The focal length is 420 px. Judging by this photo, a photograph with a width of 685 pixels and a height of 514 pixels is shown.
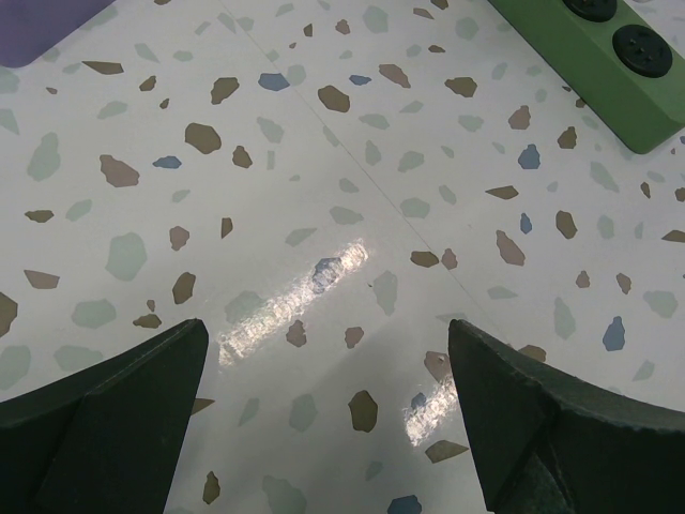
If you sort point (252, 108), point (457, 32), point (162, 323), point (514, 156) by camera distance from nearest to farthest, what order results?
point (162, 323) → point (252, 108) → point (514, 156) → point (457, 32)

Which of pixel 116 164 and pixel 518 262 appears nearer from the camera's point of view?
pixel 116 164

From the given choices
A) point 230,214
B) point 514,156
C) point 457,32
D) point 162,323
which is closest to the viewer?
point 162,323

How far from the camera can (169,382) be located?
0.12 metres

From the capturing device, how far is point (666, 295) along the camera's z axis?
21.8cm

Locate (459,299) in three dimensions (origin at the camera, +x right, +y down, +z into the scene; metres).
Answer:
(0.052, 0.018, 0.195)

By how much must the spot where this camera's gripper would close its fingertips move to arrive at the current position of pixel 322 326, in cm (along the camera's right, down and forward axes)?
(-0.3, 0.4, 3.1)

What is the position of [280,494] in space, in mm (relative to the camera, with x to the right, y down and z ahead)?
(-26, 88, 156)

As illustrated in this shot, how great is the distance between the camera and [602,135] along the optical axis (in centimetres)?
24.8

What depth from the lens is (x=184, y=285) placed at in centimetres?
17.4

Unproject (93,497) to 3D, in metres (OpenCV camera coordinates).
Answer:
(-0.051, 0.047, 0.082)

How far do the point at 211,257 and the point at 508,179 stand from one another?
0.16 m

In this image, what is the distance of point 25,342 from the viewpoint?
0.16 metres

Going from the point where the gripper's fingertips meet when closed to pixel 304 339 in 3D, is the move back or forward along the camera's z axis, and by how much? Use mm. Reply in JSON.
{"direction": "forward", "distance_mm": 28}

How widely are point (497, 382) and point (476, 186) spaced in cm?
13.8

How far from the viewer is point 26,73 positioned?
0.19m

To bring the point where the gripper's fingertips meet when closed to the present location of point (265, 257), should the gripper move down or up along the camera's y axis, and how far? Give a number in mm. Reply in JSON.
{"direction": "up", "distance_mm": 26}

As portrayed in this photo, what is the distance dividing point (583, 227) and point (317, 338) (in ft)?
0.51

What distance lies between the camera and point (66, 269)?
0.549 feet

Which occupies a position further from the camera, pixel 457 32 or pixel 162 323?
pixel 457 32

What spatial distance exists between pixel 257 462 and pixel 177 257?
0.09m

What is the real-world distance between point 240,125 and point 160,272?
81 millimetres

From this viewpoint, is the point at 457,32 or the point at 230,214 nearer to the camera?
the point at 230,214

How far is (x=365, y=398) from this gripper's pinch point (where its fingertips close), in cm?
4.4

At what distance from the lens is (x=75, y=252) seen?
17.0 centimetres

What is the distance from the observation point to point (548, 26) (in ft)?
0.81
